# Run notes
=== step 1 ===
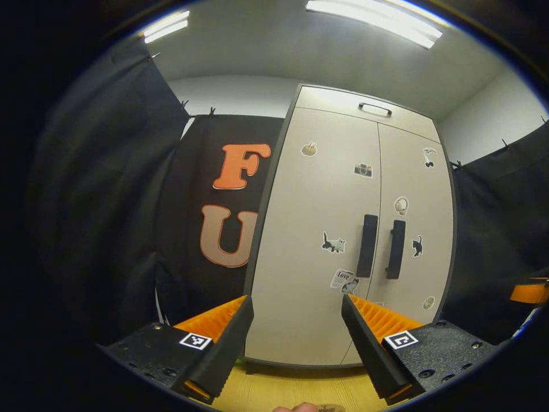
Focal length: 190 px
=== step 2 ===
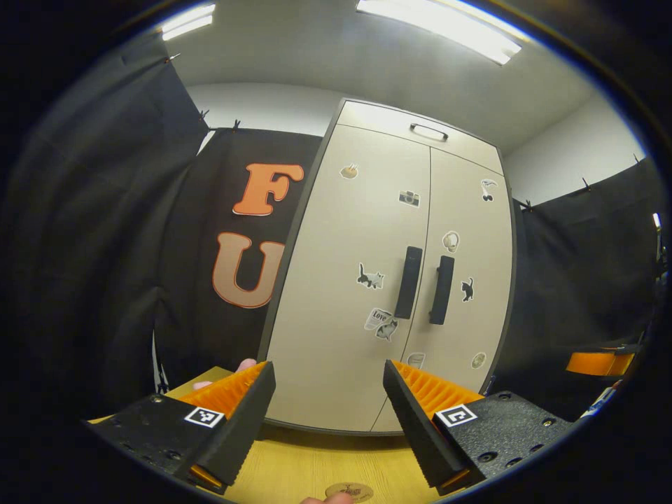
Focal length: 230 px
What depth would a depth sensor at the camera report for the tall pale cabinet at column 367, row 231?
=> 0.415 metres
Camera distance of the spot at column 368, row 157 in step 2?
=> 0.461 metres
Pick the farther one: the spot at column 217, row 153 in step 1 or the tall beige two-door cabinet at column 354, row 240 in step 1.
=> the spot at column 217, row 153 in step 1
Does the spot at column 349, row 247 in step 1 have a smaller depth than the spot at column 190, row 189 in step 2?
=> yes
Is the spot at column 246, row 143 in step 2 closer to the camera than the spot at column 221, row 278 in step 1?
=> no
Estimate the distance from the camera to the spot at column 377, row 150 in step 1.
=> 0.396 metres
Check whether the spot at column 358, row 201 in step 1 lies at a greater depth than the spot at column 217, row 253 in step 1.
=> no
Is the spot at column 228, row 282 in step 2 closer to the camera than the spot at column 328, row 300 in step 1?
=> no
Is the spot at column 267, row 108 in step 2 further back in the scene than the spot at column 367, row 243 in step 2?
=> yes
